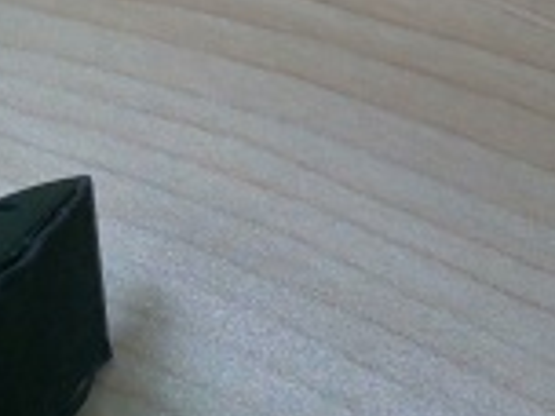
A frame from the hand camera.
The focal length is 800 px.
true distance the spot at (136, 191) to the spot at (337, 217) (centimeters): 2.9
the spot at (337, 217) distance to camera (centimeters): 11.1
viewer distance to the spot at (432, 67) (centimeters): 11.9
straight-line distance the spot at (286, 348) to the spot at (67, 282) (centimeters): 3.3
camera-nearest of the spot at (136, 191) and the spot at (67, 282): spot at (67, 282)
the spot at (286, 348) depth estimate (centimeters): 10.4
the spot at (374, 395) depth value (centimeters): 10.0
